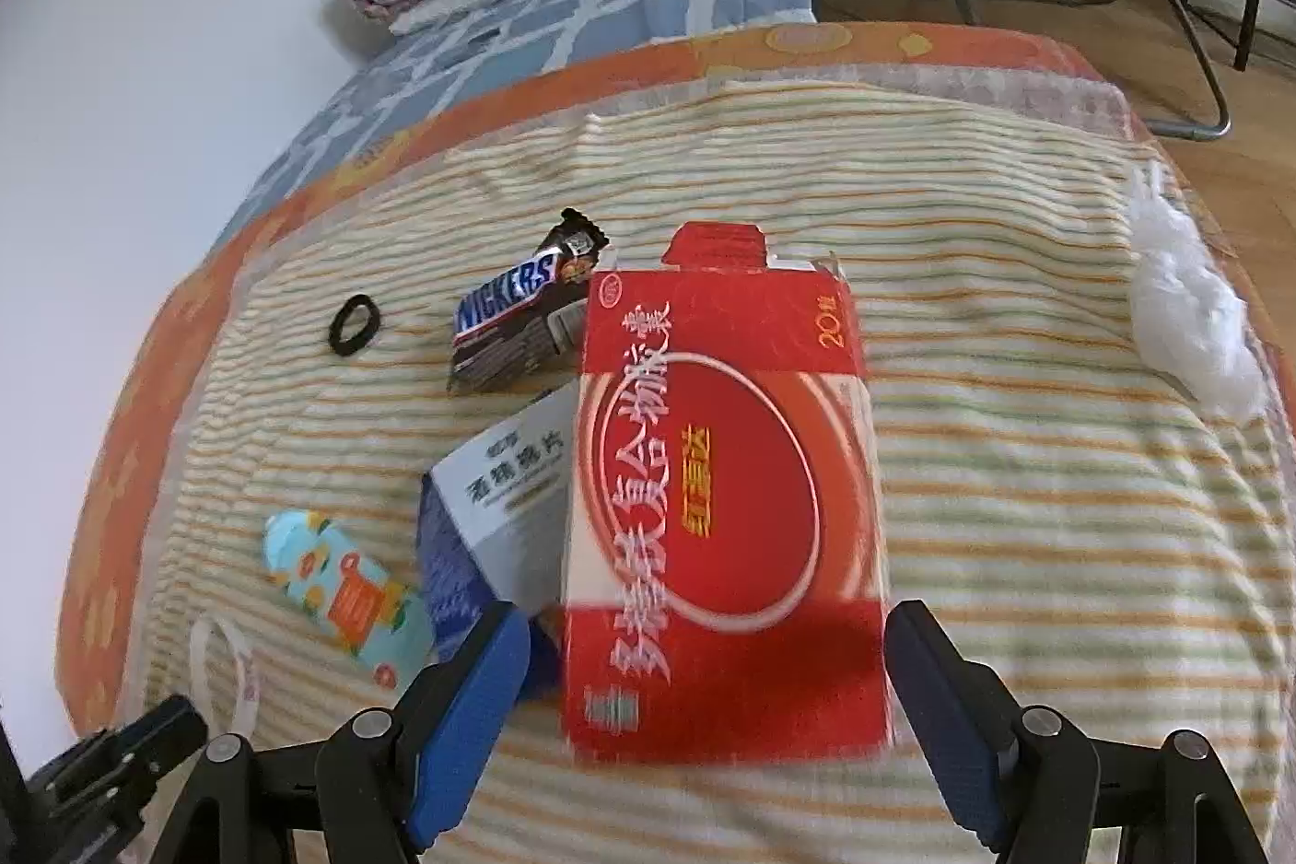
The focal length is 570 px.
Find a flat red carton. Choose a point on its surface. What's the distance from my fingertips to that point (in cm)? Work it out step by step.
Where the fingertips would meet: pixel (711, 614), depth ≈ 12.9 cm
Flat red carton: pixel (724, 491), depth ≈ 13.2 cm
Ahead = object depth - fingertip depth = 13.2 - 12.9 = 0.3 cm
Right of the fingertips ≈ 0.3 cm
Down from the fingertips ≈ -2.9 cm
Straight-line distance = sqrt(ahead^2 + right^2 + down^2) = sqrt(0.3^2 + 0.3^2 + (-2.9)^2) = 2.9 cm
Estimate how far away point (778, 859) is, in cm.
11.4
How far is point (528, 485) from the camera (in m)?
0.15
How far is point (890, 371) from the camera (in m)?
0.16
